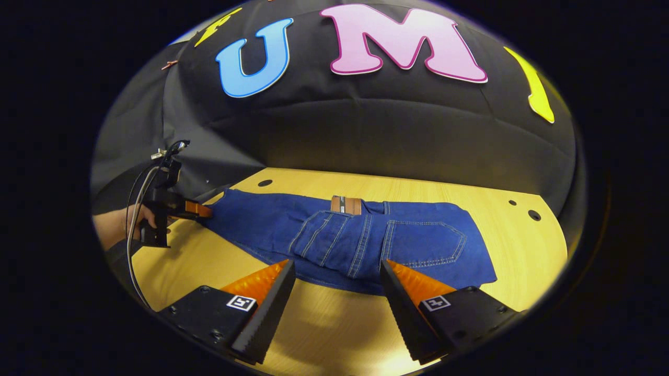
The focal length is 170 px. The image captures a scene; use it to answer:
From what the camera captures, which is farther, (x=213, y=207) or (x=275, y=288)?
(x=213, y=207)

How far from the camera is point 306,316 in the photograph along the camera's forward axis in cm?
15.5

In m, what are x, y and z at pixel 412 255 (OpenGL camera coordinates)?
(0.108, -0.099, -0.200)

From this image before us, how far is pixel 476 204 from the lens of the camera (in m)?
0.304

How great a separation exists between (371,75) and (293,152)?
376 millimetres

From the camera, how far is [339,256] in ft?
0.743

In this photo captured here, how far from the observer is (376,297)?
172mm

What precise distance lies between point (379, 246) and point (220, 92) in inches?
29.70

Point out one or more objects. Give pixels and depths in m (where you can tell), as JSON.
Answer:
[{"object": "yellow wooden table", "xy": [324, 333]}, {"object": "blue jeans", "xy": [334, 239], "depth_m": 0.248}, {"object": "cable", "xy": [136, 192]}]

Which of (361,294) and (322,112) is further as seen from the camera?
(322,112)

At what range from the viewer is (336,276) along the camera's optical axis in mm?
210

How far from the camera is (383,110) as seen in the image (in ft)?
1.105

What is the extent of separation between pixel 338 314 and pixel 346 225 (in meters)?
0.162

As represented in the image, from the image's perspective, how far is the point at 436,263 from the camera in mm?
174

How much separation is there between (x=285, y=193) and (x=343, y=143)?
0.233 m

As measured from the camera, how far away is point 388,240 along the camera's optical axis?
0.779ft

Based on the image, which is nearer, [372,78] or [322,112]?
[372,78]

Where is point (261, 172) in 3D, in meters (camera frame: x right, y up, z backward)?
(-0.318, 0.099, -0.657)
